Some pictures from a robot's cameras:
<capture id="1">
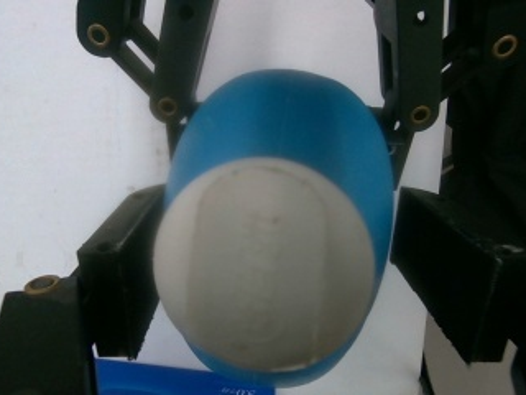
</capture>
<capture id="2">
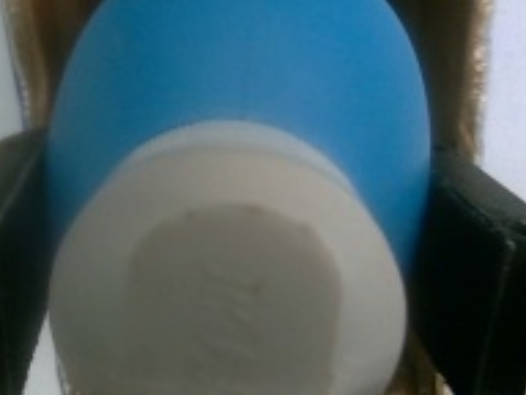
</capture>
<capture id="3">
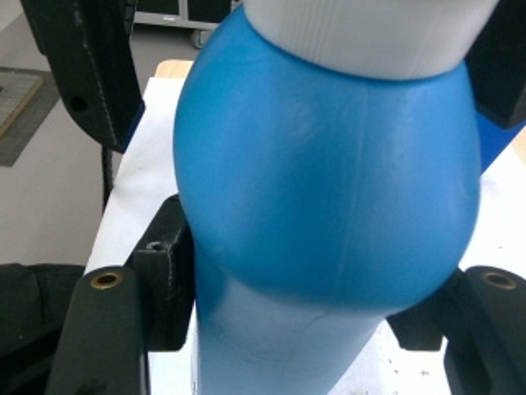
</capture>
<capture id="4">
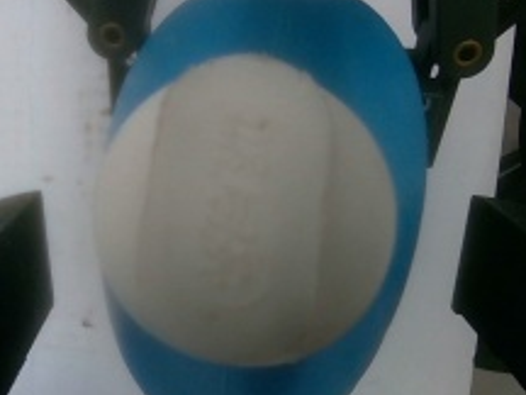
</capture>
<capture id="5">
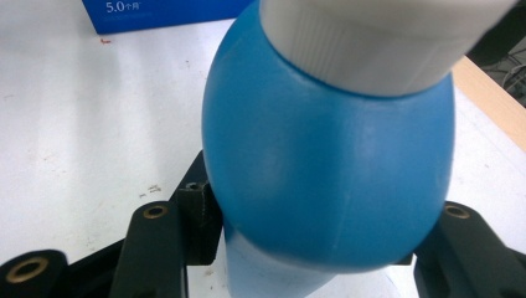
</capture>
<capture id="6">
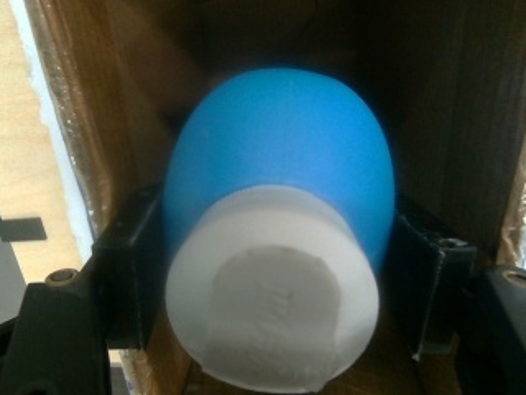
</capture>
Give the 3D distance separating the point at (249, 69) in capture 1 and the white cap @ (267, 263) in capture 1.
29 cm
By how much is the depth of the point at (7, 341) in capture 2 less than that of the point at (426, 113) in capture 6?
5 cm
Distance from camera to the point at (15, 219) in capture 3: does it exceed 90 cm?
yes
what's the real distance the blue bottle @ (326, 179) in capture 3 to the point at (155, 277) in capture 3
4 cm
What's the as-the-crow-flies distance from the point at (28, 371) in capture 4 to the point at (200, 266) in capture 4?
35 cm
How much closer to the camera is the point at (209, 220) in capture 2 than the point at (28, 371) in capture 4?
30 cm
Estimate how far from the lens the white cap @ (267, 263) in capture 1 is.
6 cm
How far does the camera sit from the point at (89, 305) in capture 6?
6 cm
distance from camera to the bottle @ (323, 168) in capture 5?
5 cm
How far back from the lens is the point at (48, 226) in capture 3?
109 cm
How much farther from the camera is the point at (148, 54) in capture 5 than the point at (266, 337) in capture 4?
21 cm
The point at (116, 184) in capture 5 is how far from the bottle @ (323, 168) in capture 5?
20 cm
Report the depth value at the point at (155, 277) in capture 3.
7 cm
